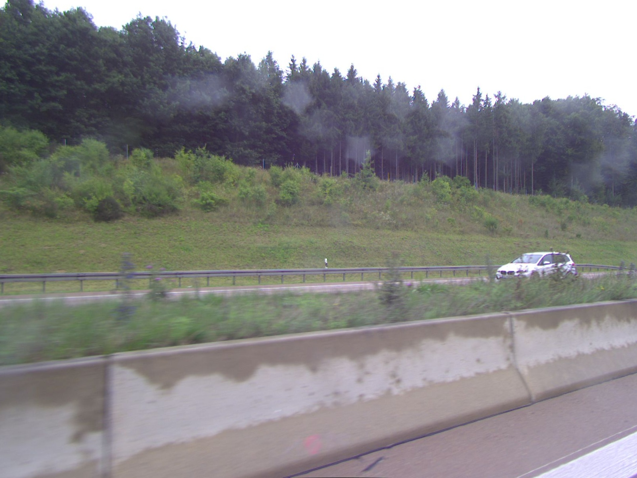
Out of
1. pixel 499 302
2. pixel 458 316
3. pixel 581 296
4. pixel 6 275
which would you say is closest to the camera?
pixel 458 316

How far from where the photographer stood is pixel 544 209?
6271cm

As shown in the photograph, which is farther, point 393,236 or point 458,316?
point 393,236

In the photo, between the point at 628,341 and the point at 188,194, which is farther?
the point at 188,194

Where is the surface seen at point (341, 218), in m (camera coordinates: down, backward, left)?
(-1.97, -38.15, -2.27)

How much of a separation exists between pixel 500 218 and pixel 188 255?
42553 millimetres

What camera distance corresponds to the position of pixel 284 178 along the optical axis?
39.3 meters

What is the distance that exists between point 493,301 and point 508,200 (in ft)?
220

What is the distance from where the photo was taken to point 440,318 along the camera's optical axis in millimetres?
3806

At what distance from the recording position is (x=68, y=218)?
26877 millimetres

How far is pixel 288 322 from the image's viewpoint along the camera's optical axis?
306cm

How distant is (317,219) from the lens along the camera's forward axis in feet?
120

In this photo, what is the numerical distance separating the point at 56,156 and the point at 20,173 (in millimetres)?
2688

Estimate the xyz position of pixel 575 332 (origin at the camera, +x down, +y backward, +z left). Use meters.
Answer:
(1.05, -4.36, -3.00)

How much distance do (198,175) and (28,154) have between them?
12.4 meters

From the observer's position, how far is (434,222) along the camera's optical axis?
4282 centimetres

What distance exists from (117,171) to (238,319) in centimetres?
3376

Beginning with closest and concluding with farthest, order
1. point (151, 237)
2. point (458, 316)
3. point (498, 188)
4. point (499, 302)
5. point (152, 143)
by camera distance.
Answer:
point (458, 316) < point (499, 302) < point (151, 237) < point (152, 143) < point (498, 188)

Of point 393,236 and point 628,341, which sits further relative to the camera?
point 393,236

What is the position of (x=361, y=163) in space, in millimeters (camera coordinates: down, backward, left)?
(-11435, -62025, -6943)

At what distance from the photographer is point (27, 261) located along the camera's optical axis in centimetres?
2180

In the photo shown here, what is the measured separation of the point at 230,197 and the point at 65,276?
19924 mm

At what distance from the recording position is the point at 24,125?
127 ft
